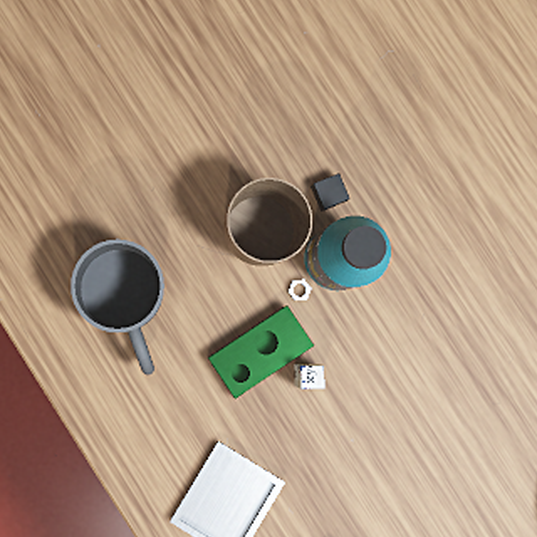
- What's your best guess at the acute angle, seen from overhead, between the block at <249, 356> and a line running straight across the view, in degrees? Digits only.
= 34
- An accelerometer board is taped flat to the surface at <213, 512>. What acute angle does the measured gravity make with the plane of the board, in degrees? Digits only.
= 90
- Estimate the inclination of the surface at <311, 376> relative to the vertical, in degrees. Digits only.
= 89
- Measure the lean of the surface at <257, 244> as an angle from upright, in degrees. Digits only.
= 90
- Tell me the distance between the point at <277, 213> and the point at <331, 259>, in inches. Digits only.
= 4.9
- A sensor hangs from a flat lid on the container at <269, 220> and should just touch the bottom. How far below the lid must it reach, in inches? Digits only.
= 4.0
